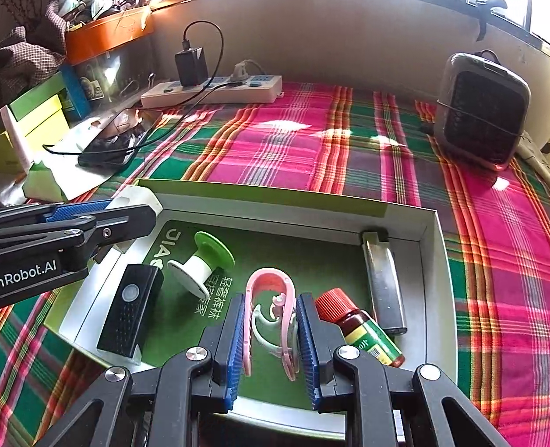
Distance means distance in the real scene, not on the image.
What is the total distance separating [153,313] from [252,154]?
195 mm

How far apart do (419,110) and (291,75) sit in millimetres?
260

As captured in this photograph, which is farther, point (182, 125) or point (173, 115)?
point (173, 115)

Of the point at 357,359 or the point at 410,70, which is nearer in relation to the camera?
the point at 357,359

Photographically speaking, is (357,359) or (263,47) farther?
(263,47)

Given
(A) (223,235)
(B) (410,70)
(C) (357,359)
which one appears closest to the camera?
(C) (357,359)

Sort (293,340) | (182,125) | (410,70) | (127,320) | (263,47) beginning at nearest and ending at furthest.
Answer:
(293,340) < (127,320) < (182,125) < (410,70) < (263,47)

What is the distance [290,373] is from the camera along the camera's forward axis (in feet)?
0.352

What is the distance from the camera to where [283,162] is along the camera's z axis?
27.4 centimetres

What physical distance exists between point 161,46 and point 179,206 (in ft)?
1.804

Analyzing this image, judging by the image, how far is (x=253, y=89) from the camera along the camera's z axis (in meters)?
0.378

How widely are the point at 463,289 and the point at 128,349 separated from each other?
0.233 meters

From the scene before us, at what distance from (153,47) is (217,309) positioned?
671mm

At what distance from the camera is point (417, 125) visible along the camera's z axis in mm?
338

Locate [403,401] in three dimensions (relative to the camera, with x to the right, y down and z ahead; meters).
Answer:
(0.038, 0.052, 0.060)

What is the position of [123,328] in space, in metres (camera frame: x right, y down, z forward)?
(-0.090, 0.062, 0.134)

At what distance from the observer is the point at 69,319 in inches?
5.58

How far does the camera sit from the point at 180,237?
0.210 meters

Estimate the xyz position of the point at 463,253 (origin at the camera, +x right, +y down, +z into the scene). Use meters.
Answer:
(0.159, 0.023, 0.186)

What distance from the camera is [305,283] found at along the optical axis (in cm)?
17.7

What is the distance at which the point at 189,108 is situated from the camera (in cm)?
40.6

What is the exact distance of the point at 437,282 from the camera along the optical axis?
0.148 meters

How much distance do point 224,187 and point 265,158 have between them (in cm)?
9.6
